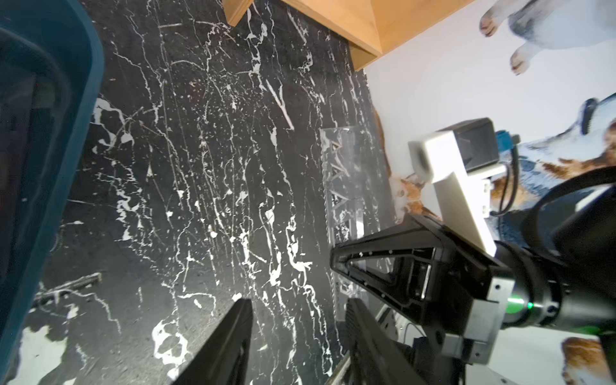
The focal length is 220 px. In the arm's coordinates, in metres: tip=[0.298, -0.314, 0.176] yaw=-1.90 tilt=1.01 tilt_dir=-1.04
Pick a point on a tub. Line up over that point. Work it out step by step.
Tub: at (66, 100)
Spot straight below the gripper: (177, 273)
Gap right in the image ≈ -0.095 m
Gap up in the image ≈ 0.129 m
Image right, in the arm's axes = (cos(yaw), sin(yaw)) = (cos(-1.90), sin(-1.90)) = (-0.323, -0.946)
Image up, in the arm's axes = (-sin(yaw), cos(yaw)) = (0.946, -0.323)
Move = gap right × image right + gap up × image up = -0.095 × (-0.323, -0.946) + 0.129 × (0.946, -0.323) = (0.153, 0.048) m
New position = tip + move = (0.298, -0.314) + (0.153, 0.048) = (0.451, -0.266) m
Length of the move = √(0.153² + 0.048²) = 0.160 m
Lined up before moving (within 0.02 m)? 0.160 ≥ 0.02, so no
